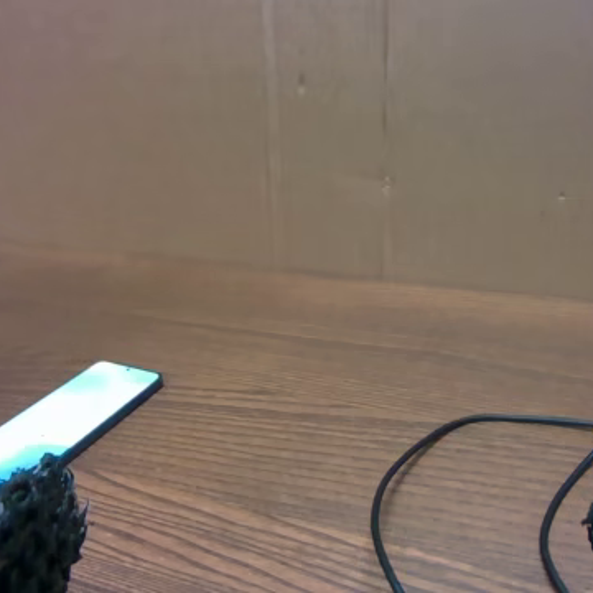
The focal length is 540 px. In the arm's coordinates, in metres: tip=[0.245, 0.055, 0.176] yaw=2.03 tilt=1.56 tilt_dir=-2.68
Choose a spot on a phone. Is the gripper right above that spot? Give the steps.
Phone: pixel (63, 422)
Where the gripper would land: below the picture
Gap right in the picture: about -0.222 m
Gap up in the picture: about 0.249 m
Picture right, in the arm's axes = (cos(yaw), sin(yaw)) = (cos(2.03), sin(2.03)) = (-0.443, 0.896)
Picture up, in the arm's axes = (-sin(yaw), cos(yaw)) = (-0.896, -0.443)
Move = gap right * picture right + gap up * picture up = -0.222 * (-0.443, 0.896) + 0.249 * (-0.896, -0.443) = (-0.125, -0.309) m
Goal = tip + move = (0.245, 0.055) + (-0.125, -0.309) = (0.120, -0.254) m
Distance to move = sqrt((-0.125)^2 + (-0.309)^2) = 0.333 m
Lined up (within 0.02 m)? 0.333 >= 0.02, so no
